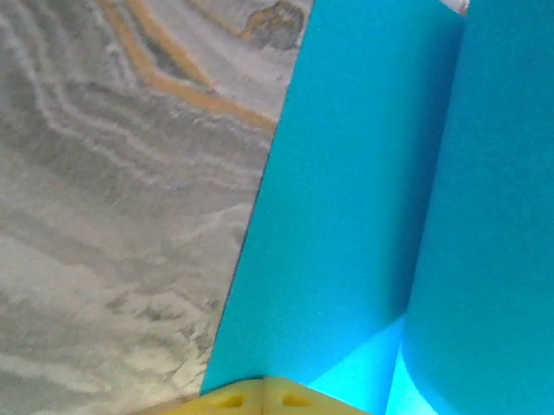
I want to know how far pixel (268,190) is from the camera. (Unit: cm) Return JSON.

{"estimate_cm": 7.5}

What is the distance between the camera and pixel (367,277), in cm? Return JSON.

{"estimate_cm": 9.3}

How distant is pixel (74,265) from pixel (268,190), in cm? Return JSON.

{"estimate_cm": 3.2}

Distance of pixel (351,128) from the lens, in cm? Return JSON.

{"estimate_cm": 8.0}

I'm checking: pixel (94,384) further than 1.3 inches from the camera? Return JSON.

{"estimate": true}

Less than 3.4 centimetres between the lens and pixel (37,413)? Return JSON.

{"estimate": false}

